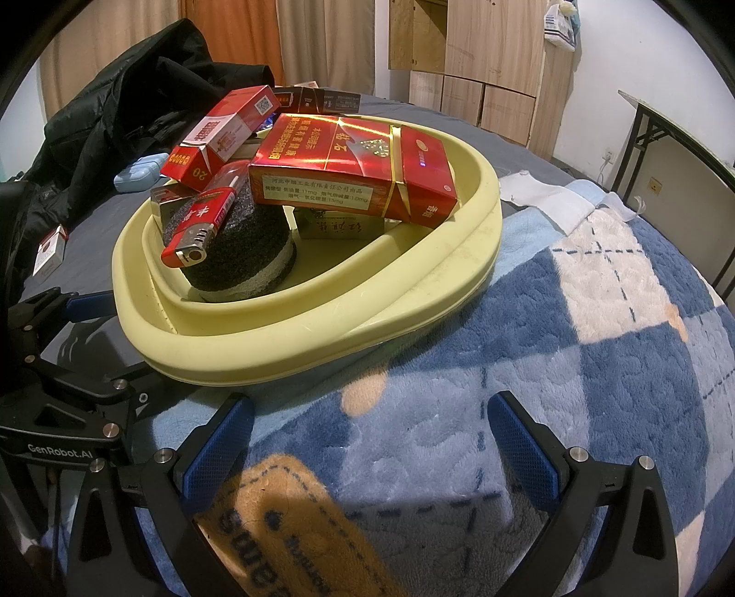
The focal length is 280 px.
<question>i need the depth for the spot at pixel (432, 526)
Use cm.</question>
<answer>6.4 cm</answer>
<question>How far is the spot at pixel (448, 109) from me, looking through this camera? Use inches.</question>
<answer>50.2 in</answer>
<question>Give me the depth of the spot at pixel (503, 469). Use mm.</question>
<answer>74 mm</answer>
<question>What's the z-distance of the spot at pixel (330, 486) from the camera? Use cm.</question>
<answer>7.6 cm</answer>
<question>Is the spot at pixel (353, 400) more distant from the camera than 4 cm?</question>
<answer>yep</answer>
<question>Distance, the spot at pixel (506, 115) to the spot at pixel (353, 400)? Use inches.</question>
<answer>56.1 in</answer>
